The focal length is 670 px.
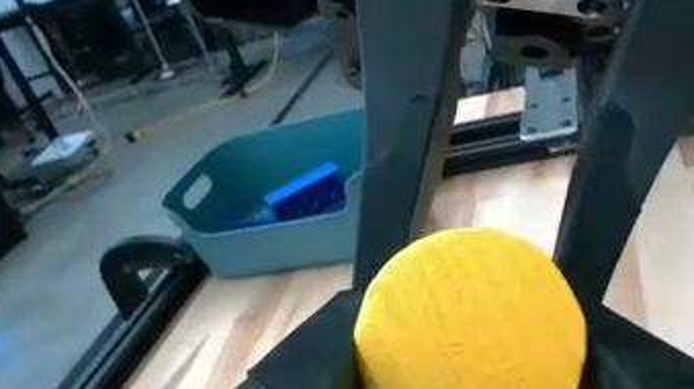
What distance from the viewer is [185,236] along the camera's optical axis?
1.825 feet

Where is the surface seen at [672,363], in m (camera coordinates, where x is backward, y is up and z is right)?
(-0.074, -0.020, 0.038)

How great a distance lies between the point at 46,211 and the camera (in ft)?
13.33

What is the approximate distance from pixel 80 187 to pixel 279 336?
4.15m

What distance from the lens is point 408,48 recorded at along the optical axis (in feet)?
0.40

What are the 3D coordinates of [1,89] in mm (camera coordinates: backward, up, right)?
(-4618, 699, -2288)

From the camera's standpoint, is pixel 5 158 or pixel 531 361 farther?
pixel 5 158

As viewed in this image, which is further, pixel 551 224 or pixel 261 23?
pixel 551 224

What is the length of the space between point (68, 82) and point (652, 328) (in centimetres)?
563.6

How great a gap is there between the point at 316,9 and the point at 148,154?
4.49m

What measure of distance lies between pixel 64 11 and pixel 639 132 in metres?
5.50

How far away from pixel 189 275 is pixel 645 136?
0.51 metres

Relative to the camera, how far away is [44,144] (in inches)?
195.07

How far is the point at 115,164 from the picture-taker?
4.46 m

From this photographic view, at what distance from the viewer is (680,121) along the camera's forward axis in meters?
0.11

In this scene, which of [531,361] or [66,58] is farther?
[66,58]

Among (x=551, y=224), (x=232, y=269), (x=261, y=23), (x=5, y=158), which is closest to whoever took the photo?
(x=261, y=23)

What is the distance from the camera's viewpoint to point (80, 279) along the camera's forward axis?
9.910ft

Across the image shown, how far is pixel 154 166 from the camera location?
13.602ft

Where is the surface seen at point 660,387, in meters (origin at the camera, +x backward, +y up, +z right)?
(-0.068, -0.021, 0.034)

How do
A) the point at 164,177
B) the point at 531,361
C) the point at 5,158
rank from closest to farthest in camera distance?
1. the point at 531,361
2. the point at 164,177
3. the point at 5,158

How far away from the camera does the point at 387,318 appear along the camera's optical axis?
84 millimetres

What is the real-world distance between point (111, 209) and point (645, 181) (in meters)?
3.83
